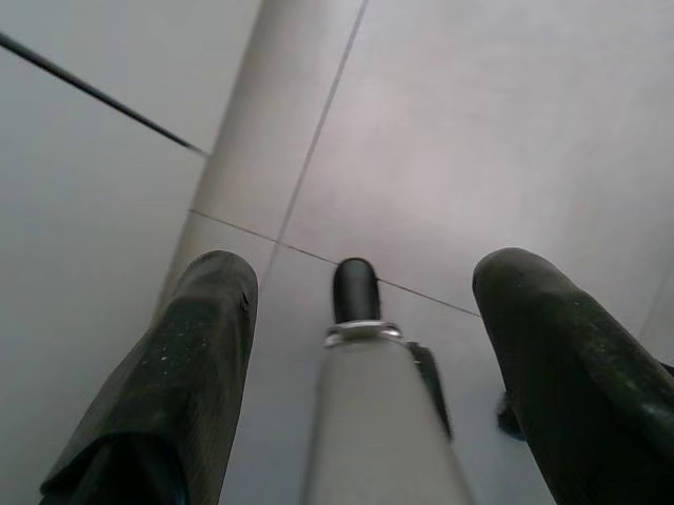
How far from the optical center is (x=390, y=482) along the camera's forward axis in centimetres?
16.5

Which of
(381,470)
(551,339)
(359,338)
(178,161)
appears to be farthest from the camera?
(178,161)

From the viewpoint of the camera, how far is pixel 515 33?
2.046ft

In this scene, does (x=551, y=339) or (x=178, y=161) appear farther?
(x=178, y=161)

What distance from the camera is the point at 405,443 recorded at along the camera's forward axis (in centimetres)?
19.0

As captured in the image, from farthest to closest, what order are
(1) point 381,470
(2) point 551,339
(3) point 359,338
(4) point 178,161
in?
(4) point 178,161 > (3) point 359,338 > (1) point 381,470 > (2) point 551,339

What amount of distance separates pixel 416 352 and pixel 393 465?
20.2 centimetres

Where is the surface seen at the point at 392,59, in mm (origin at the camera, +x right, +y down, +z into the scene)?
(75, -281, 626)

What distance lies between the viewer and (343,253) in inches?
25.23

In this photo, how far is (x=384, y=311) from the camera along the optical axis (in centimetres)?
64.5

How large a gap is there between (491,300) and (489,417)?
61.5 centimetres

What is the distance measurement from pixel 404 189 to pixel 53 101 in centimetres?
44.7

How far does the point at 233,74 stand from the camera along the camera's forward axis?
0.597 meters

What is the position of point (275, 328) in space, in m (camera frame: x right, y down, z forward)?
(-0.098, 0.117, 0.649)

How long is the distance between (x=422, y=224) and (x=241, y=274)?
0.560 metres

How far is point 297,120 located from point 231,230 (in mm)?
191

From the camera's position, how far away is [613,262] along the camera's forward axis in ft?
2.114

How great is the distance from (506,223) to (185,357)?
634 millimetres

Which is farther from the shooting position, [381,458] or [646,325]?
[646,325]

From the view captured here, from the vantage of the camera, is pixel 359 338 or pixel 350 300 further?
pixel 350 300

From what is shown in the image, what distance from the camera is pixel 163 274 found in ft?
2.124

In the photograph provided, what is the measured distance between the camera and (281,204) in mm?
642

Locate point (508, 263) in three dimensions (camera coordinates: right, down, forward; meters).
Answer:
(0.038, 0.003, 0.098)
